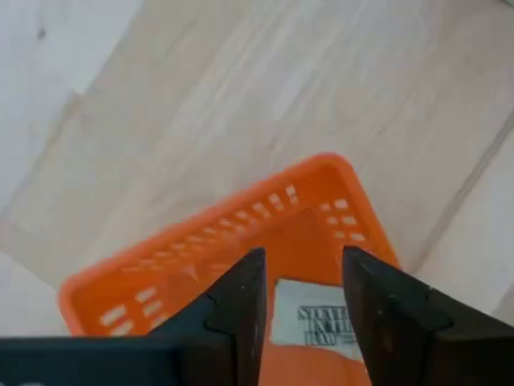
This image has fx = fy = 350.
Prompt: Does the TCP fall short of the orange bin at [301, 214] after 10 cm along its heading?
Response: no

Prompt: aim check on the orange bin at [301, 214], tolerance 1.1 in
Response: yes

